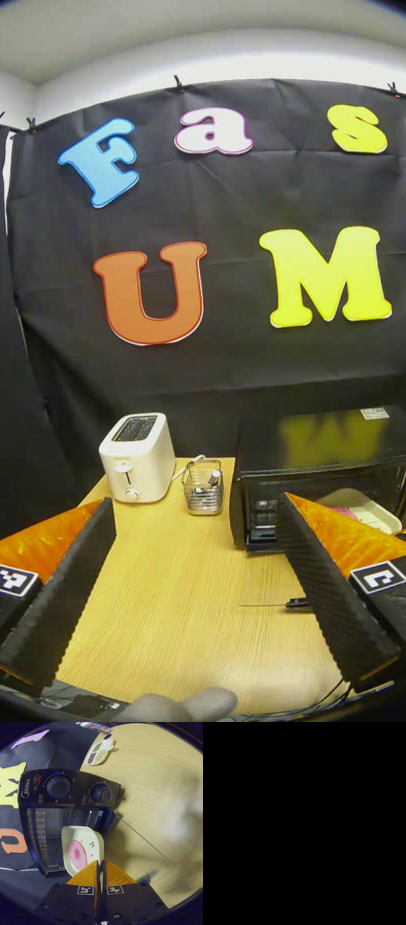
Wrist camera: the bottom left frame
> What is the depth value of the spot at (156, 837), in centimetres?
14.0 centimetres
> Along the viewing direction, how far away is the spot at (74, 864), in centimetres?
22.6 centimetres
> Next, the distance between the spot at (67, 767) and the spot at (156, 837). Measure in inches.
24.4 inches
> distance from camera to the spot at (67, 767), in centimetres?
44.4 centimetres
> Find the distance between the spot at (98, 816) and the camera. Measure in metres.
0.201 metres
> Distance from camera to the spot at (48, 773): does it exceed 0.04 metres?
Yes
